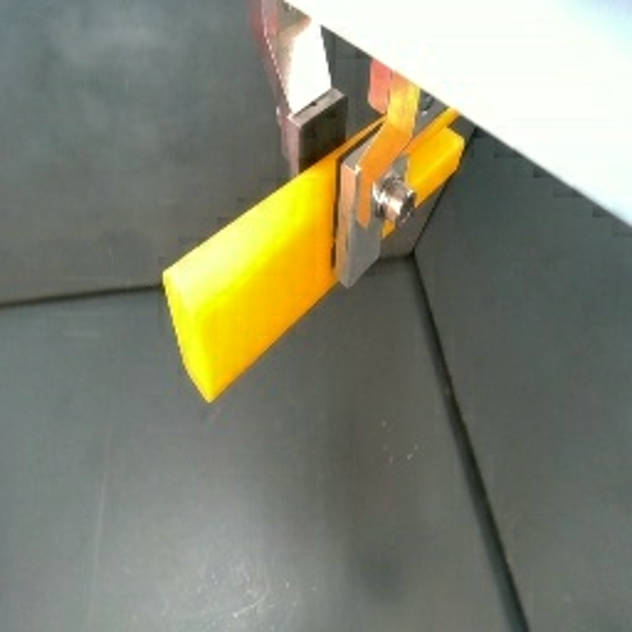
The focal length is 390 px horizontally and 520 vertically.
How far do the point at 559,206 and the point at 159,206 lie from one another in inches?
11.66

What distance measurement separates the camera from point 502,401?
0.842ft

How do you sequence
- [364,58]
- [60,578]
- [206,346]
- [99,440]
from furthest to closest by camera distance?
[364,58]
[99,440]
[60,578]
[206,346]

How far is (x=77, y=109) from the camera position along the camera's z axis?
0.956 feet

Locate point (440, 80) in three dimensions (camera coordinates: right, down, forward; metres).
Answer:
(0.026, -0.035, 0.074)

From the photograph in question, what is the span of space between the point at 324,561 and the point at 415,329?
153mm

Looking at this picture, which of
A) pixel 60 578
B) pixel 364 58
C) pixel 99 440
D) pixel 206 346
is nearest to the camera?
pixel 206 346

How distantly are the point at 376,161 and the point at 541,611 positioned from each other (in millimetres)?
214

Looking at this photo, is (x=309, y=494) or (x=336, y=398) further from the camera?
(x=336, y=398)

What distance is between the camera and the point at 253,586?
0.761ft

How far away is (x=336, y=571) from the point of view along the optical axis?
0.24 m

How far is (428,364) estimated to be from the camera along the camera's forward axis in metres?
0.30

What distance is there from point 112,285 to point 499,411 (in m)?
0.30

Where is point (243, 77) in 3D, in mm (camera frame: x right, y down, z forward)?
(-51, -141, 299)

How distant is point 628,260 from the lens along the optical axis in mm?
228

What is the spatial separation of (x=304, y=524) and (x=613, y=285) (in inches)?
8.61

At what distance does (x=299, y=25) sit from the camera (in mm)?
133

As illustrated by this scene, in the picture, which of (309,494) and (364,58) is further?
(364,58)

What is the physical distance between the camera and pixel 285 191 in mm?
130

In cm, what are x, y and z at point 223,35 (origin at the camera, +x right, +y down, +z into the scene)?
(-6.5, -16.2, 29.3)

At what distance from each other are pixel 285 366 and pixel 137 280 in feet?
0.45

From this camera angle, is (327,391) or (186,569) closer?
(186,569)

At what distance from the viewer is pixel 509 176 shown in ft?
0.96
